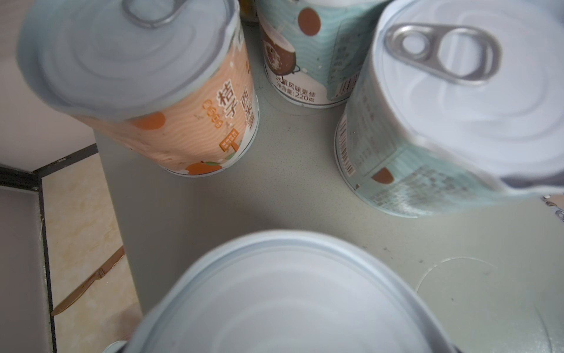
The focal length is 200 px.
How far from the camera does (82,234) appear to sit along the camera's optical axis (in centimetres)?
45.3

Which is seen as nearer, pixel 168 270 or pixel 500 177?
pixel 500 177

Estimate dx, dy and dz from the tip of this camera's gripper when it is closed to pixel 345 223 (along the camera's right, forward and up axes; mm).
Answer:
(34, 13, 23)

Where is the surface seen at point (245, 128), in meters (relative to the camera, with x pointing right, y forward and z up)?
(-0.021, 0.106, 0.020)

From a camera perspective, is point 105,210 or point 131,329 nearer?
point 131,329

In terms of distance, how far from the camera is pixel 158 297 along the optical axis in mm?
99

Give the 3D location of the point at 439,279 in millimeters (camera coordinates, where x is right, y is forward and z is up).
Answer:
(77, 98, -52)

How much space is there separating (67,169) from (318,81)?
0.697 metres

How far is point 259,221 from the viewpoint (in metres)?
0.108

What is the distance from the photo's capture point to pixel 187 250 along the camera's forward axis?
0.345 ft

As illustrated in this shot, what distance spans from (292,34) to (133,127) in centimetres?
7.0

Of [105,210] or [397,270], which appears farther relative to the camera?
[105,210]

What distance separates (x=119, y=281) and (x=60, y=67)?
522mm

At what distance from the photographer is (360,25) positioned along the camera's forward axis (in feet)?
0.253

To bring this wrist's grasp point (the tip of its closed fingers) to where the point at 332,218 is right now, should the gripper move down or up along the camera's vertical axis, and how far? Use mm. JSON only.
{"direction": "up", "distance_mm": 25}

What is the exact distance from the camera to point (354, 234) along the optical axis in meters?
0.105

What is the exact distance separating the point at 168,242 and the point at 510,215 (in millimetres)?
183

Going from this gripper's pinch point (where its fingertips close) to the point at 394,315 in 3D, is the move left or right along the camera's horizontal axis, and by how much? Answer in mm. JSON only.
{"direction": "right", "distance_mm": 28}

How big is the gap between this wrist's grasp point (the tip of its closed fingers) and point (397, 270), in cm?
5.8

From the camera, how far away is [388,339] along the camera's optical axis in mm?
48

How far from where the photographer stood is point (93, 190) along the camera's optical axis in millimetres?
483

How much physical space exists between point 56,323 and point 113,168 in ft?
1.798

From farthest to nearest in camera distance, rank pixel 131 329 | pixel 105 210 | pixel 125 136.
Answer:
pixel 105 210
pixel 131 329
pixel 125 136

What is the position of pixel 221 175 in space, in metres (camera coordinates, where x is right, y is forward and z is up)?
(-0.038, 0.117, -0.004)

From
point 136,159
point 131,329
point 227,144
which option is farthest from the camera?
point 131,329

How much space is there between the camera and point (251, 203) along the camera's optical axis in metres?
0.112
